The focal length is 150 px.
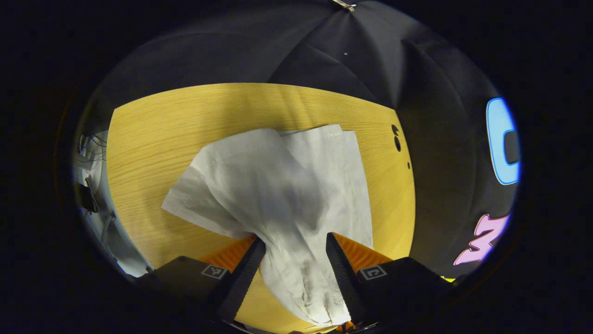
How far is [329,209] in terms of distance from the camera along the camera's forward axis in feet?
0.581

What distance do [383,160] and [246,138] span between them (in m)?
0.305

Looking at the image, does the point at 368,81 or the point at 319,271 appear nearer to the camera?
the point at 319,271

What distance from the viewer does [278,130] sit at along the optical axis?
160 millimetres

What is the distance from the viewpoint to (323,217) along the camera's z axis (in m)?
0.170

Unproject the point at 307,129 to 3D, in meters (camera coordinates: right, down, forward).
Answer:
(0.014, -0.059, 0.184)

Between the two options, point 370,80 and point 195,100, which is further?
point 370,80

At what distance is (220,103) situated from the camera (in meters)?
0.126

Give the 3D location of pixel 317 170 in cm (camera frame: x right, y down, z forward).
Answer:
(2.6, 0.2, 17.7)

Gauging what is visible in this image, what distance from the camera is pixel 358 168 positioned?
0.772 feet

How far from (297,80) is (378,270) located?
0.633 m

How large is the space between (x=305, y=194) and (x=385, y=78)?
597 millimetres

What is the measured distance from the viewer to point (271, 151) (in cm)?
14.4

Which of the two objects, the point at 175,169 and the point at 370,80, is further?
the point at 370,80

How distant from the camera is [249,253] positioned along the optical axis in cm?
8.8

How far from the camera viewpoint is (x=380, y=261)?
0.066 m

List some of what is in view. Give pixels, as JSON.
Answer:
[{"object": "wooden table", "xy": [153, 139]}]

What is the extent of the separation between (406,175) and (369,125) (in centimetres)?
28.6
